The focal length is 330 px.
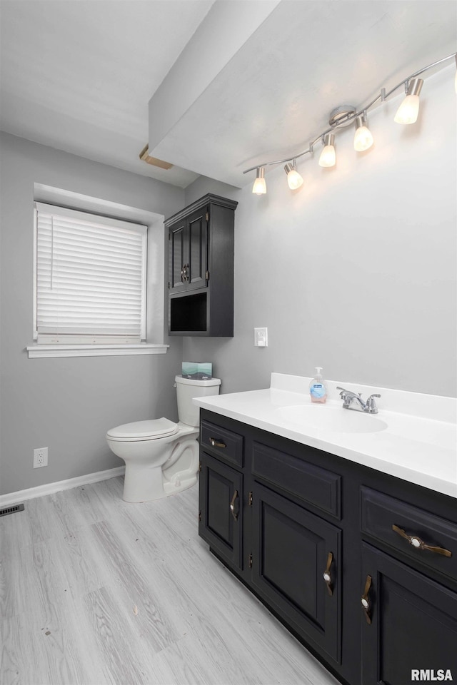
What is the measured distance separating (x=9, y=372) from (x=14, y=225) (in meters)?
1.00

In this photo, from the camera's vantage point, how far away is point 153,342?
3090 mm

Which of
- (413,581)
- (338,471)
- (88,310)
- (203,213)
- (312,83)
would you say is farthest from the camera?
(88,310)

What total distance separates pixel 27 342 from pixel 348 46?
2.41 metres

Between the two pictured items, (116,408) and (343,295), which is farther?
(116,408)

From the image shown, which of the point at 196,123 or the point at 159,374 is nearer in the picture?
the point at 196,123

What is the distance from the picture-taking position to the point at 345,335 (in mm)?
1656

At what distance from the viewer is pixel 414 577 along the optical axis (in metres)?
0.84

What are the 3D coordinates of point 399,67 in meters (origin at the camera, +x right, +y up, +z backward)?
(0.65, 1.05, -1.28)

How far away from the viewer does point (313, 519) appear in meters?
1.12

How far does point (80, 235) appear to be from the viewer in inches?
108

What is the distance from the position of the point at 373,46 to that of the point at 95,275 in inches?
92.9

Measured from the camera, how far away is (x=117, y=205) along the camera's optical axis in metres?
2.75

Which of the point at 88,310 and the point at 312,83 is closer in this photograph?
the point at 312,83

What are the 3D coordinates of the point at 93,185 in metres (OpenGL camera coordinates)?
(-1.05, 1.23, -2.61)

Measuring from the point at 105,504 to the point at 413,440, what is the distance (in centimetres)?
205

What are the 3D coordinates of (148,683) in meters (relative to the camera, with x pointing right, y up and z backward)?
(-0.26, -1.13, -1.10)

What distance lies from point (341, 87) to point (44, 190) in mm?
2114

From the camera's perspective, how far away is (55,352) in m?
2.45

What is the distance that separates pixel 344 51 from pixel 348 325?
3.53 ft

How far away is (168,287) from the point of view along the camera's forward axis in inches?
110

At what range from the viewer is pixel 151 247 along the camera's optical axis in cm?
311

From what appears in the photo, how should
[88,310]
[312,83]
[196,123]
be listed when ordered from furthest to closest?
[88,310], [196,123], [312,83]
